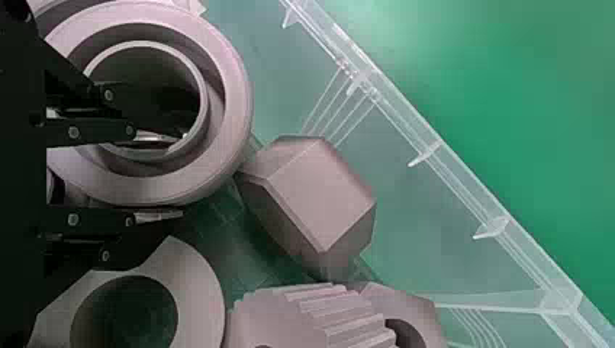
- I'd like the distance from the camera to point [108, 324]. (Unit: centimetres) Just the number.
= 20.2
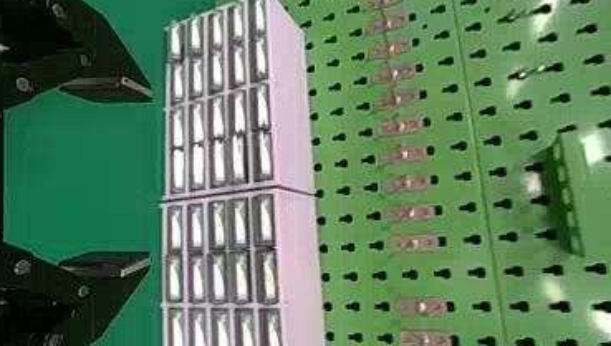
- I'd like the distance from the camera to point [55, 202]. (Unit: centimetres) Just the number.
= 44.2
